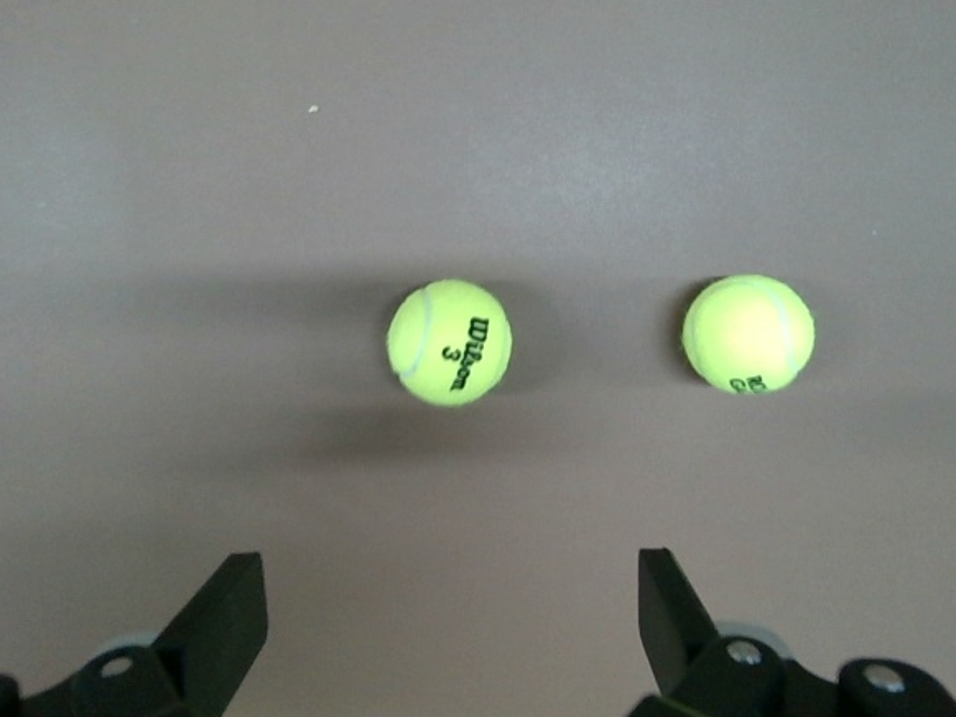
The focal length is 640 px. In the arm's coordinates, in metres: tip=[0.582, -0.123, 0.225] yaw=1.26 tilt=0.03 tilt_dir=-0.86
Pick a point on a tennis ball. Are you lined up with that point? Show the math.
Tennis ball: pixel (448, 333)
Where the gripper would land: (476, 394)
Offset right in the picture: about -0.013 m
Offset up in the picture: about 0.035 m
Picture right, in the arm's axes = (cos(yaw), sin(yaw)) = (cos(1.26), sin(1.26)) = (0.306, 0.952)
Picture up, in the arm's axes = (-sin(yaw), cos(yaw)) = (-0.952, 0.306)
Move = offset right * picture right + offset up * picture up = -0.013 * (0.306, 0.952) + 0.035 * (-0.952, 0.306) = (-0.037, -0.002) m
Target = tip + move = (0.582, -0.123) + (-0.037, -0.002) = (0.545, -0.125) m
Length of the move = sqrt((-0.037)^2 + (-0.002)^2) = 0.037 m
Lined up (within 0.02 m)? 0.037 >= 0.02, so no
